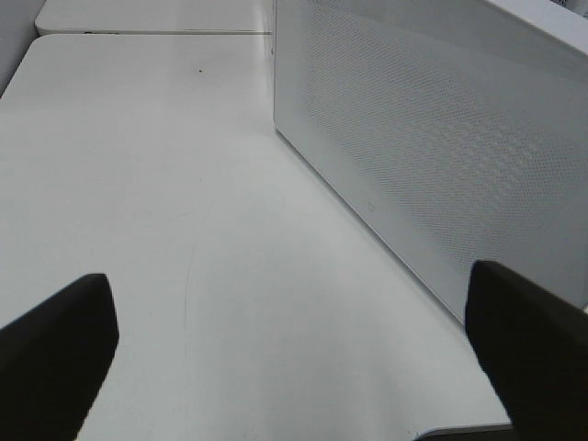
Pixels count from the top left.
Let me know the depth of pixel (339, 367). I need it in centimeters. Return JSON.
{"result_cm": 37.4}

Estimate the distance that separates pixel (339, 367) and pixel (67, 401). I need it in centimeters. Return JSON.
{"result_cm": 30.4}

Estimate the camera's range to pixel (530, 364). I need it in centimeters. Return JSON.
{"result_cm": 9.6}

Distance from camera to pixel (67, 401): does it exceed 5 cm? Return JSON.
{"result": true}

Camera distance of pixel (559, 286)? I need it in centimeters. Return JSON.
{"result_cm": 29.0}

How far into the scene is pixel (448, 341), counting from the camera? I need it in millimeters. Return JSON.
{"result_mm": 392}

